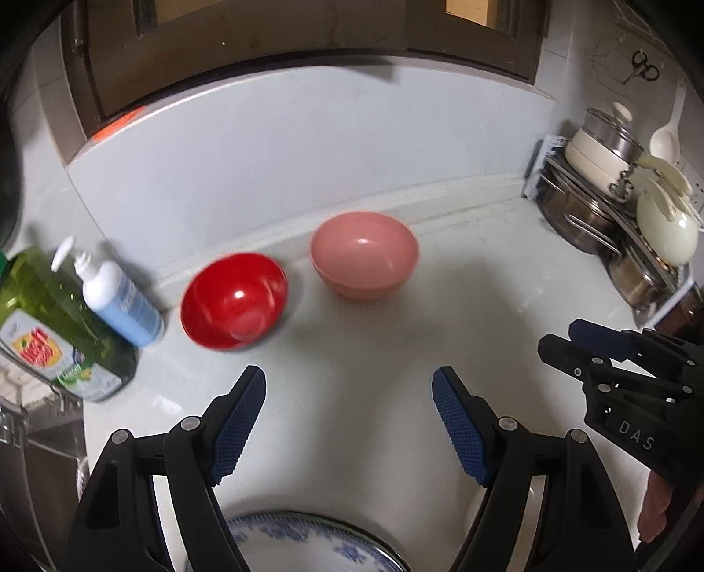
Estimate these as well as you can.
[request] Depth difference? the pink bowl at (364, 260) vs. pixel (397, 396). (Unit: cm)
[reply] ~8.5 cm
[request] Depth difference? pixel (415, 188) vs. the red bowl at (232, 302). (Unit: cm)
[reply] ~7.1 cm
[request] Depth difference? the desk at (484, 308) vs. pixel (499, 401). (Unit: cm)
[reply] ~6.9 cm
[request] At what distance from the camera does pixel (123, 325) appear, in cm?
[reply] ~22.9 cm
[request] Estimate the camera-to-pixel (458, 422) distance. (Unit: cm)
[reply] ~8.2 cm
